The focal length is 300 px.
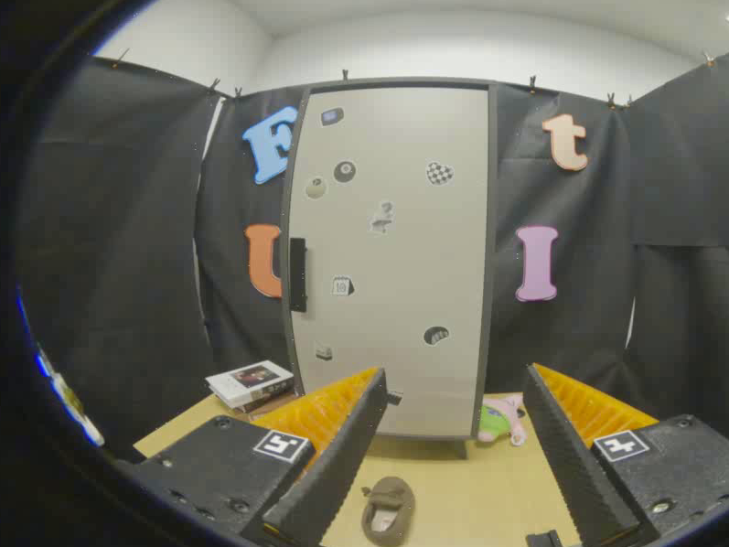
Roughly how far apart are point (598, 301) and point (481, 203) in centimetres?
78.1

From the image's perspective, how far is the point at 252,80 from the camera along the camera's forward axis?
3.946 feet

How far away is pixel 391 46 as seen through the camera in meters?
0.989

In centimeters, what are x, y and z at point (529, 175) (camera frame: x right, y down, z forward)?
(55.8, -39.9, 85.8)

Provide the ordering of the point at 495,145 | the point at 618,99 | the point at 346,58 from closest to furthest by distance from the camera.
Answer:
the point at 495,145 < the point at 618,99 < the point at 346,58

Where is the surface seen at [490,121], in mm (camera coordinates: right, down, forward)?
(213, -323, 435)

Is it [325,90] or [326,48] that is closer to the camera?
[325,90]

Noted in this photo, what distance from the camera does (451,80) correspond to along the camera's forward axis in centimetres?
43.7

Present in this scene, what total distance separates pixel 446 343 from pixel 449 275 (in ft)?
0.478

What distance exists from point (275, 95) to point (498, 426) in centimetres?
170.6

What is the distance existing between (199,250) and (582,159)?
1622 millimetres

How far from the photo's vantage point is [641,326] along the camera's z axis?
0.695m

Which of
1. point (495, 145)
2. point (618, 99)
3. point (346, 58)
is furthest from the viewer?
point (346, 58)

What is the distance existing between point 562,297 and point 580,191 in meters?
0.457

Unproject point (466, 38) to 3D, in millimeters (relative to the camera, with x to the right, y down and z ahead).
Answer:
(359, -1253, 873)

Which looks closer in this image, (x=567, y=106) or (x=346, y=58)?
(x=567, y=106)

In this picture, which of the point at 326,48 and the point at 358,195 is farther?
the point at 326,48

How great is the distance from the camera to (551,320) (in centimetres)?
89.4

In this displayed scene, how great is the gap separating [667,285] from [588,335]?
0.380 m

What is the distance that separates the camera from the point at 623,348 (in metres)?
0.787

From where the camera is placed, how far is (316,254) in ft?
1.847

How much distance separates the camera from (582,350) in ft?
2.811

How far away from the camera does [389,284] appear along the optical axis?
530mm
